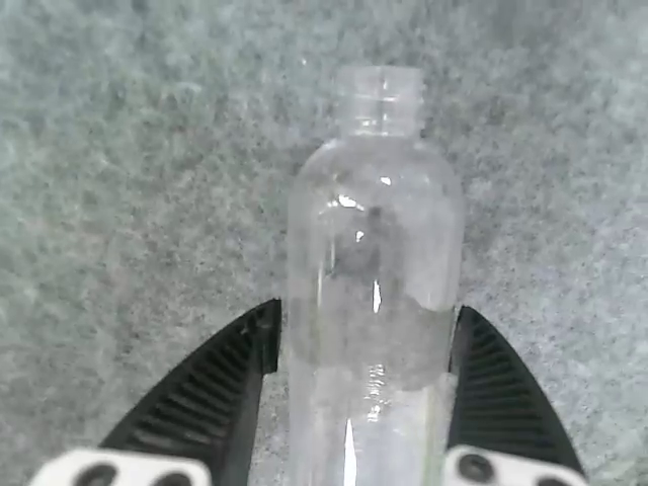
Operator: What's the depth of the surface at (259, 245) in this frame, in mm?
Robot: About 133 millimeters.
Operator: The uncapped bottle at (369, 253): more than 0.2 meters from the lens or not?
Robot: No
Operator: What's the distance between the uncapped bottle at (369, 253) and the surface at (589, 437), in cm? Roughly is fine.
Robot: Roughly 12 centimeters.
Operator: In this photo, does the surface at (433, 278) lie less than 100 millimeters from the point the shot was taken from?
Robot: No
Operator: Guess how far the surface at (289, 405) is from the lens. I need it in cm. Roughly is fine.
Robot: It's 14 centimeters away.
